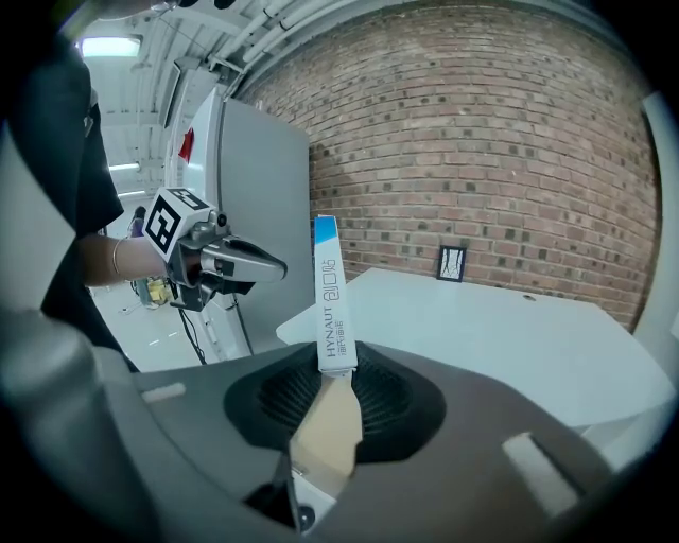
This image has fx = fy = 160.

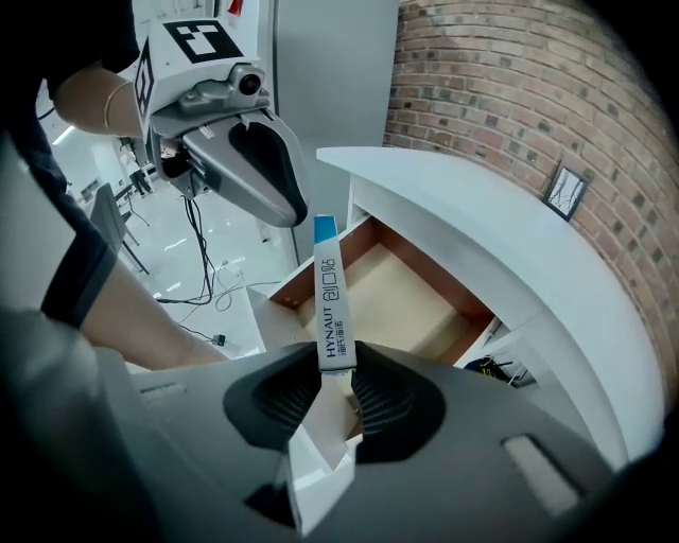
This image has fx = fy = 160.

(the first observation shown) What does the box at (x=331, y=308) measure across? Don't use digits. Two centimetres
